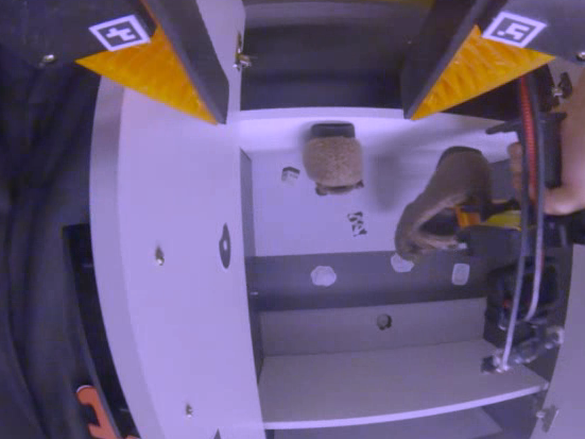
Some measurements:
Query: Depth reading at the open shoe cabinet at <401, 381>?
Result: 20.2 inches.
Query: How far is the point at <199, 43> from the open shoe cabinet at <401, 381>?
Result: 24.0 inches.
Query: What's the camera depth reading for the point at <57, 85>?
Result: 31.7 inches.
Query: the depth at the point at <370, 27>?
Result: 16.8 inches.
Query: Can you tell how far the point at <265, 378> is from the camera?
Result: 22.2 inches.
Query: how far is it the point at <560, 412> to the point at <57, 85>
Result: 59.4 inches.
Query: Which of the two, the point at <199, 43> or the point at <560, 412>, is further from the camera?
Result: The point at <560, 412>.
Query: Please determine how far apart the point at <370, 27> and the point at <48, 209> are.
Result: 34.9 inches.
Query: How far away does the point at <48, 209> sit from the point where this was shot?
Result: 29.7 inches.
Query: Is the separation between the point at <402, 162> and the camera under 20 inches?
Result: No.
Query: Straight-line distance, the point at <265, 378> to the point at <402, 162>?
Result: 21.9 inches.
